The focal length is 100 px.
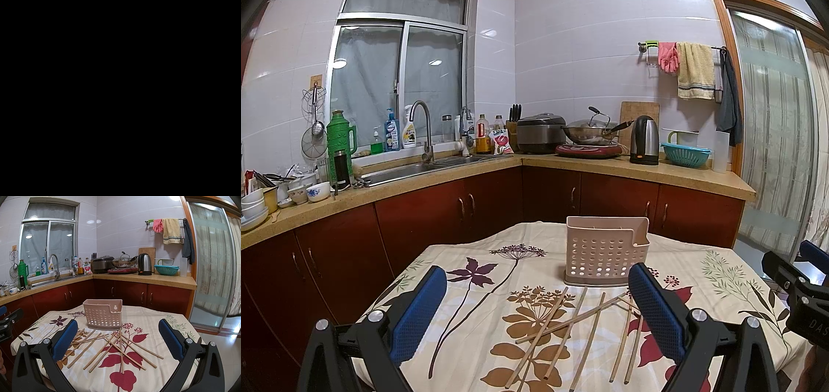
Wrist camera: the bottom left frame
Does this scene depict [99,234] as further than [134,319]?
Yes

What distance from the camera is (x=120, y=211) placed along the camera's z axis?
4.158 ft

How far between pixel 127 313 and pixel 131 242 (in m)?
1.15

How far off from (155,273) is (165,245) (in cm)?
44.4

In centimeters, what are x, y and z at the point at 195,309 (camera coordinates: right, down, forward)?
(122.2, 25.2, 122.8)

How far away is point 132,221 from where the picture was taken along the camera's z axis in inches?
47.90

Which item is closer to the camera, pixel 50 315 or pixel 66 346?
pixel 66 346

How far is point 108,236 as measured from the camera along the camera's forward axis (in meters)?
1.57

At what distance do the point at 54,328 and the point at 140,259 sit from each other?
924 millimetres

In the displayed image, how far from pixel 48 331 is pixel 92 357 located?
323 millimetres

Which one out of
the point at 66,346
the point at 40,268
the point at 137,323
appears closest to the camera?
the point at 66,346

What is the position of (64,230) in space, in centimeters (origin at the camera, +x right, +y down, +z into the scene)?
(-106.7, -120.8, 133.4)

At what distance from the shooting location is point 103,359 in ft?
0.97

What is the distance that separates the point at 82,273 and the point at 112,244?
72.7 centimetres

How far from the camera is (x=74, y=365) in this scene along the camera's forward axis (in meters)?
0.25

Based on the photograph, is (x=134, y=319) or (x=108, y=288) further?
(x=108, y=288)

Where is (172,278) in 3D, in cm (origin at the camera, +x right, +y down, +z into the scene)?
(47.1, -14.3, 80.3)

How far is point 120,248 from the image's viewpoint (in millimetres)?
1500

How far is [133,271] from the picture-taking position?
1163 mm

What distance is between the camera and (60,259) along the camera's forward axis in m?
1.43

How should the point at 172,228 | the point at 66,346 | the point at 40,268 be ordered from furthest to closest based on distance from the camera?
the point at 40,268, the point at 172,228, the point at 66,346

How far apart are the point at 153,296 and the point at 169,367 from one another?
62.1cm

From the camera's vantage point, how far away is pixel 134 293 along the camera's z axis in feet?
2.95
